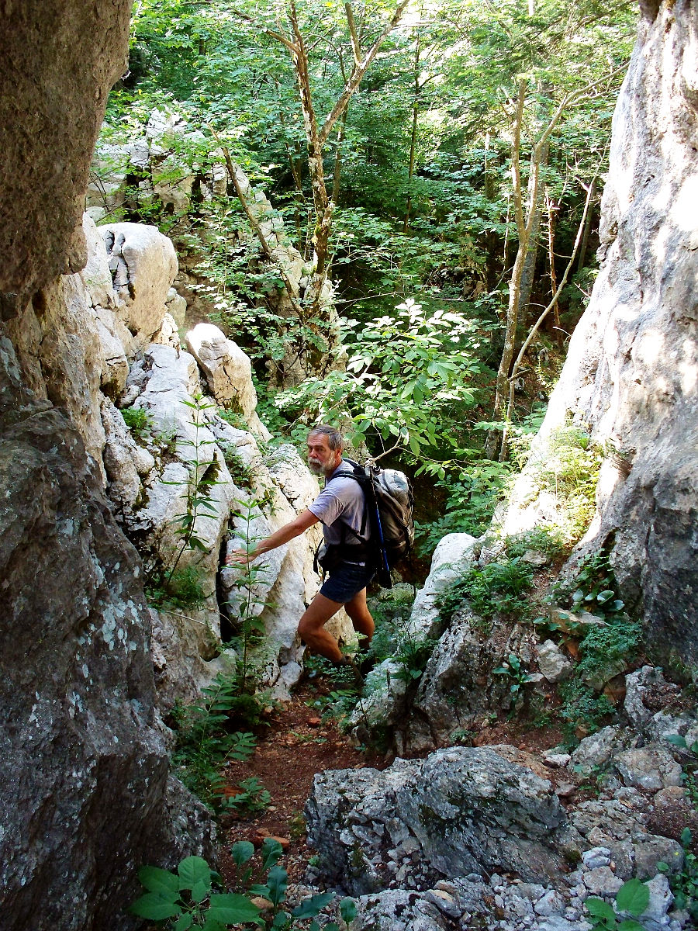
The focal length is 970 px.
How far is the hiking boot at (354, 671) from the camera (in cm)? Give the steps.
Edges: (344, 655), (362, 685)
True size ≈ 18.4 cm
Size in pixels = √((362 − 344)² + (685 − 655)²) = 35 px
Distance = focal length × true size ÷ size in pixels = 970 × 18.4 ÷ 35 = 509.9 cm
